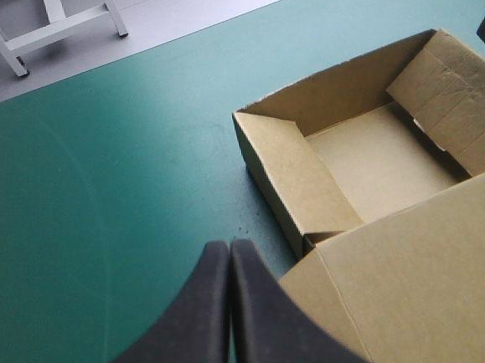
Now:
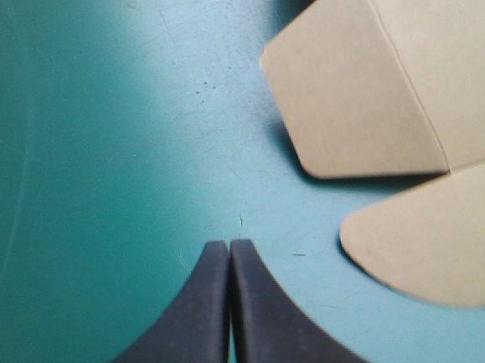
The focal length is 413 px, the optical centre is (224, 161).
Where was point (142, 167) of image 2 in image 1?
hidden
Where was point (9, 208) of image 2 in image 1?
[97, 351]
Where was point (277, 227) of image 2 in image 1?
hidden
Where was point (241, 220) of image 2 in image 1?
hidden
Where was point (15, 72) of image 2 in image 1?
[91, 230]
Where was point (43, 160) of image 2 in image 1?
[118, 307]
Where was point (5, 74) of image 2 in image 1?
[83, 232]
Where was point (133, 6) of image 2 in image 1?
[176, 167]
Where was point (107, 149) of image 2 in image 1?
[166, 294]
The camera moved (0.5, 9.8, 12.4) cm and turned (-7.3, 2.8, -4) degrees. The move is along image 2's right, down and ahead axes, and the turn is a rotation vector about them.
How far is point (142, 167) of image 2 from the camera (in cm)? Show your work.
Same point in image 1: hidden, so can't triangulate
Estimated depth ≈ 35.8 cm
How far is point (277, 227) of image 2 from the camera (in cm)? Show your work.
Same point in image 1: hidden, so can't triangulate
Estimated depth ≈ 32.4 cm
